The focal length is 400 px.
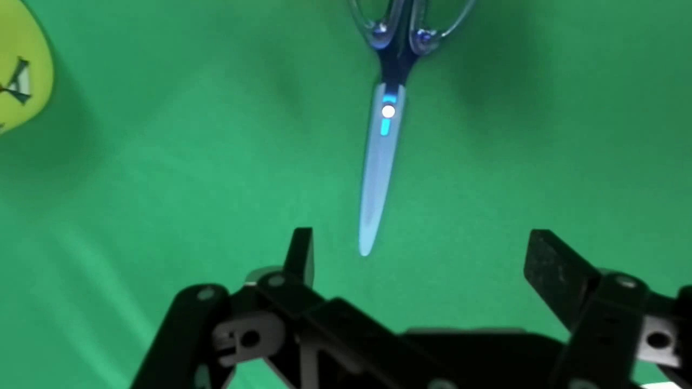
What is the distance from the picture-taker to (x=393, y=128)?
215mm

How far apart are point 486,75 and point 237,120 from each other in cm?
13.4

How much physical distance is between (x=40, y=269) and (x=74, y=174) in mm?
89

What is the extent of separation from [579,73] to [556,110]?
0.020 m

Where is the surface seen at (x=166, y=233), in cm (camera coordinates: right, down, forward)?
(-11.7, 2.4, 25.7)

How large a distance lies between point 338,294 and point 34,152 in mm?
206

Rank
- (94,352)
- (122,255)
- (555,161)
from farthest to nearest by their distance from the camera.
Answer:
(94,352), (122,255), (555,161)

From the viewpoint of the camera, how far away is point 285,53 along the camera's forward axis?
202 millimetres

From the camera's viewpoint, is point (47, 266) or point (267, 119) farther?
point (47, 266)

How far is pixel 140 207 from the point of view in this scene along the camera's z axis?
0.813 ft

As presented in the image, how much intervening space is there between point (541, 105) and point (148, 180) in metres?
0.228

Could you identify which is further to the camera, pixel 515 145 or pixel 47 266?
pixel 47 266

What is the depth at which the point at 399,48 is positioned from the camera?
19.4 centimetres

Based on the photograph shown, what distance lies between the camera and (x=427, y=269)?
0.883 feet

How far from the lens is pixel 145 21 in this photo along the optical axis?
196mm

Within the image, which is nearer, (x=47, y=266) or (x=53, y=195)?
(x=53, y=195)

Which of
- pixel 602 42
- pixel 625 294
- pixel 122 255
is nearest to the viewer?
pixel 625 294

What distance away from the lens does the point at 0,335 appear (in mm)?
306

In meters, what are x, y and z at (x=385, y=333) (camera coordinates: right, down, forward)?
(0.008, 0.030, 0.087)

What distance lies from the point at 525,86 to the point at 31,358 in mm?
410

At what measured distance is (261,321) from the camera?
0.113m

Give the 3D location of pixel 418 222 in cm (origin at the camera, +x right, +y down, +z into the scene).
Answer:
(4.5, 1.7, 25.0)

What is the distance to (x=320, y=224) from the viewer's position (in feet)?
0.826
